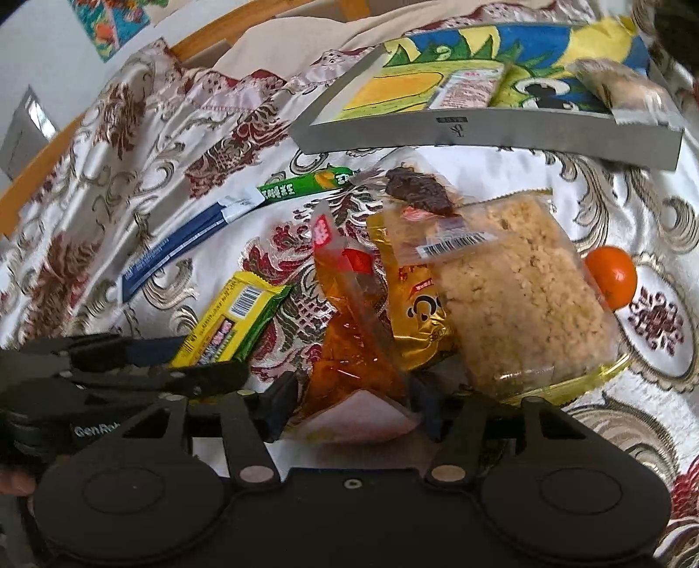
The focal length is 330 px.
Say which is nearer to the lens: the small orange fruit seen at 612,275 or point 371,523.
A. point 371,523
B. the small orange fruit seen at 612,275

A

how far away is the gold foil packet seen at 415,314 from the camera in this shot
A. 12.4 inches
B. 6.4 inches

B

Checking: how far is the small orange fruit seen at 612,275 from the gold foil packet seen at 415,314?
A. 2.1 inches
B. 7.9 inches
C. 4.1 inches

C

